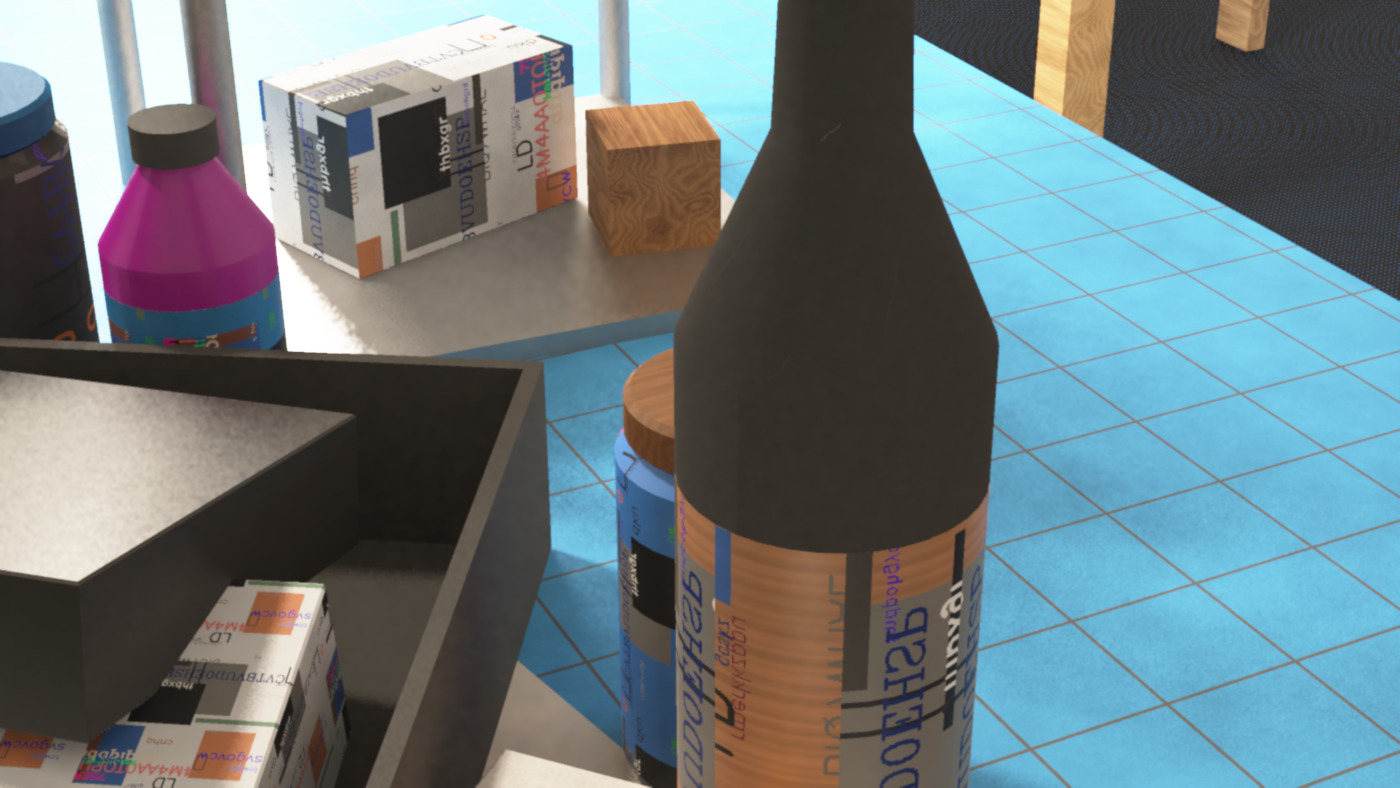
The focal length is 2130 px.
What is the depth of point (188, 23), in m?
0.772
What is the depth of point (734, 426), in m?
0.476
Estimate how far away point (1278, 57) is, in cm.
366.4
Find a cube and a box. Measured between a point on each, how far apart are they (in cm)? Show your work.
Cube: pixel (653, 177), depth ≈ 95.0 cm
Box: pixel (419, 142), depth ≈ 94.0 cm
Difference across the image ≈ 10.4 cm
Depth difference = 95.0 − 94.0 = 1.0 cm
Total distance = √(difference across the image² + depth difference²) = √(10.4² + 1.0²) = 10.4 cm
